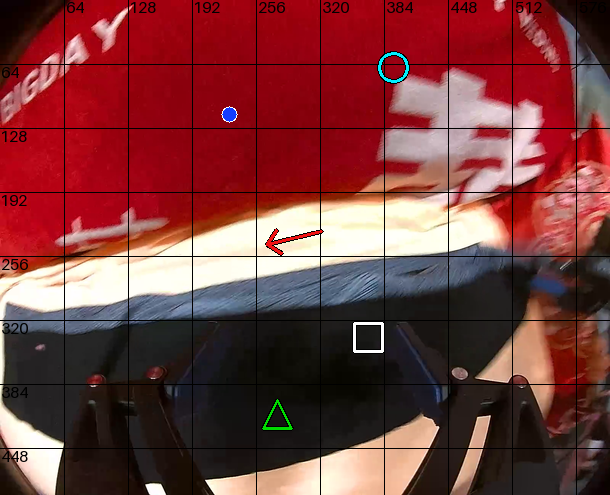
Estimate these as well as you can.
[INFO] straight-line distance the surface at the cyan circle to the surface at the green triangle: 32.7 centimeters
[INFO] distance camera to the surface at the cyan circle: 14.0 centimeters
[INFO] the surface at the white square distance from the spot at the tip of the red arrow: 14.9 centimeters
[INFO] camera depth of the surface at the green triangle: 18.5 centimeters
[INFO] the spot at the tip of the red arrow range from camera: 26.3 centimeters
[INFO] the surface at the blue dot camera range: 15.1 centimeters
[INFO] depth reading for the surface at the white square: 22.6 centimeters
